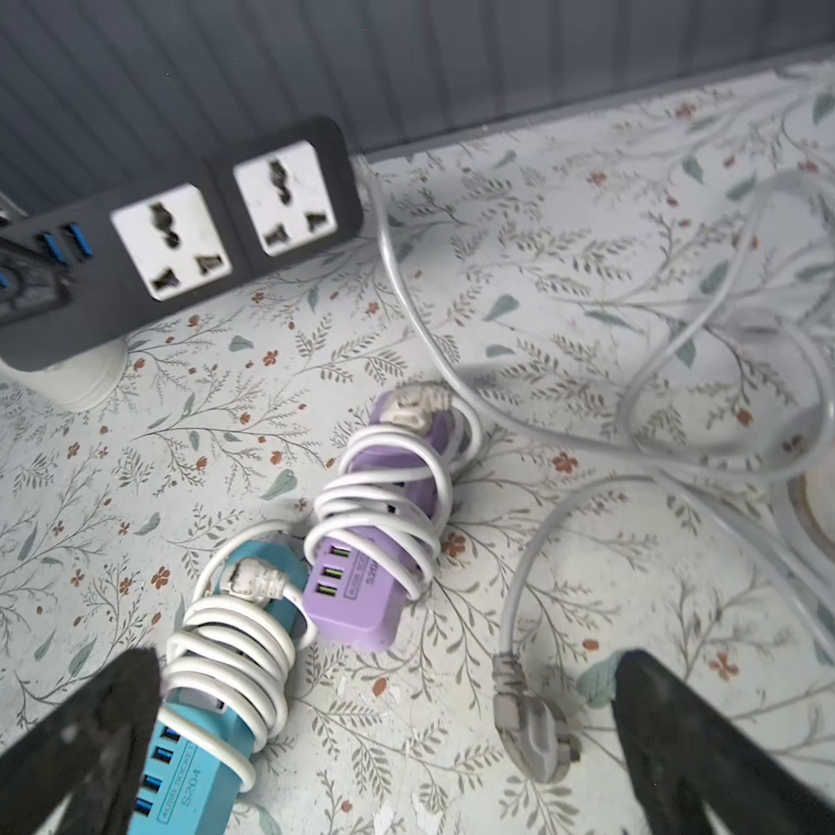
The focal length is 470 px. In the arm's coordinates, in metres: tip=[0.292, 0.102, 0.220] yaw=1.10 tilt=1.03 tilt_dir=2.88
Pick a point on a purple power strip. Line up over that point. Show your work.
Purple power strip: pixel (351, 595)
Where the gripper would land: (504, 695)
Gap right in the picture ≈ -0.074 m
Gap up in the picture ≈ 0.043 m
Picture right, in the arm's axes = (cos(yaw), sin(yaw)) = (cos(1.10), sin(1.10)) = (0.454, 0.891)
Picture up, in the arm's axes = (-sin(yaw), cos(yaw)) = (-0.891, 0.454)
Move = gap right * picture right + gap up * picture up = -0.074 * (0.454, 0.891) + 0.043 * (-0.891, 0.454) = (-0.072, -0.046) m
New position = tip + move = (0.292, 0.102) + (-0.072, -0.046) = (0.220, 0.056) m
Distance to move = sqrt((-0.072)^2 + (-0.046)^2) = 0.085 m
Lined up before moving (within 0.02 m)? 0.085 >= 0.02, so no
